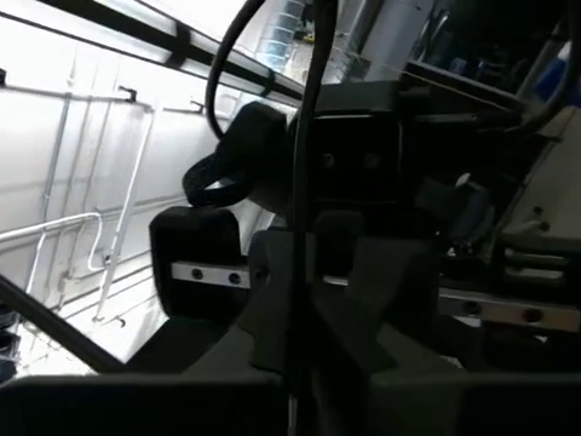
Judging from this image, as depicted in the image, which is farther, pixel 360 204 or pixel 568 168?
pixel 568 168

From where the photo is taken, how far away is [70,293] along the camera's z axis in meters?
3.40

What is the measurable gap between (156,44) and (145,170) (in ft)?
6.36

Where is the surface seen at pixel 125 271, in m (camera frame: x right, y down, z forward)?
(-1.729, 0.562, 3.958)

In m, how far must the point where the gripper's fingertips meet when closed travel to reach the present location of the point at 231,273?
0.09

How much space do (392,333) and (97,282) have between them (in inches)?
161.46

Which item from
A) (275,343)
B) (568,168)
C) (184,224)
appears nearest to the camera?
(275,343)

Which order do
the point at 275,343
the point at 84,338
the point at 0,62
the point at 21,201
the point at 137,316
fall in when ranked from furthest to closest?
the point at 137,316 > the point at 21,201 > the point at 0,62 > the point at 84,338 > the point at 275,343

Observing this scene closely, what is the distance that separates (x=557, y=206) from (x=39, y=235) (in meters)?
4.08

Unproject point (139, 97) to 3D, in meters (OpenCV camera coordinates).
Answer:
(-1.264, -1.006, 3.189)

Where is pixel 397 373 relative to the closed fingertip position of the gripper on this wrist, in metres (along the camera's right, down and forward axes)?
(0.015, 0.003, -0.050)

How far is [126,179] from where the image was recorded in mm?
3467

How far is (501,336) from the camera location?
0.17 m

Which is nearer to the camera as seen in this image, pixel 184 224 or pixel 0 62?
pixel 184 224

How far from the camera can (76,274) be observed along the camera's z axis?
132.54 inches

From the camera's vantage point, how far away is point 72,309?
349.4 centimetres

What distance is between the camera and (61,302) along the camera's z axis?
3329 mm

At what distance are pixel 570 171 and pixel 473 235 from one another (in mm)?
926

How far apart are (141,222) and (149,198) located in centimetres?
26.6

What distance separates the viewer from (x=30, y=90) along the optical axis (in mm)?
2344

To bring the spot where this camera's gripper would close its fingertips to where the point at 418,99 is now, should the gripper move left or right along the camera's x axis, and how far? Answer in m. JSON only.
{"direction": "right", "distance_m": 0.053}

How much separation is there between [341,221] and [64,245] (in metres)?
3.52

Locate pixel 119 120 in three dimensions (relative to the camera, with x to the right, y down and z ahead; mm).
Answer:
(-1403, -796, 3102)

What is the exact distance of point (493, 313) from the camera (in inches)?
6.60

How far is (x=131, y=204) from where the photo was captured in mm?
3605

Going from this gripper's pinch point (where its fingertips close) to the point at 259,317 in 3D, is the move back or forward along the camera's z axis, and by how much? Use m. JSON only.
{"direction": "back", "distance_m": 0.032}

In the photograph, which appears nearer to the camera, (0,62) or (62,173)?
(0,62)
